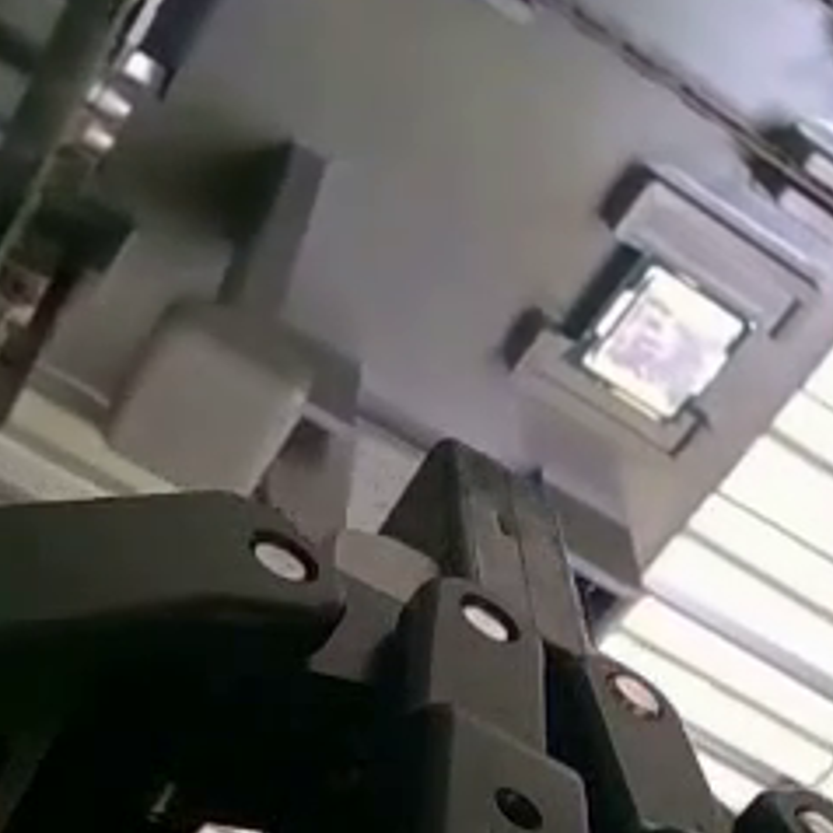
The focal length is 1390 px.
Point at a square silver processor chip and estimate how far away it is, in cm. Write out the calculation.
Pixel: (666, 337)
Edge pixels: (624, 396), (699, 290)
Size in the image = √((699 − 624)² + (396 − 290)²) = 130 px
True size ≈ 3.4 cm
Distance = focal length × true size ÷ size in the image = 1390 × 3.4 ÷ 130 = 36.4 cm
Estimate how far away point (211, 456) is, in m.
0.24
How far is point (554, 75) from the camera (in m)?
0.34
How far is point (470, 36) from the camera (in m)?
0.34
